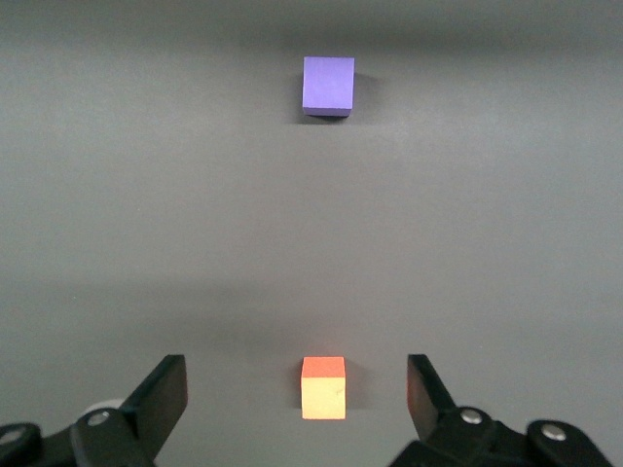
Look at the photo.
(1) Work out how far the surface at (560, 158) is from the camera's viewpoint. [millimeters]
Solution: Around 520 mm.
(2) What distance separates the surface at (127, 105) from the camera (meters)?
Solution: Around 0.528 m.
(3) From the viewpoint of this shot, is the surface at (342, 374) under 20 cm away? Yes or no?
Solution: No.
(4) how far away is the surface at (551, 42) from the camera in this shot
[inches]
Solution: Around 19.6 in.
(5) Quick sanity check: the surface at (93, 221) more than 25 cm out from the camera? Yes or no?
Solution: Yes.
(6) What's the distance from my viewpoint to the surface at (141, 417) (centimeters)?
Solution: Around 11.6 cm.
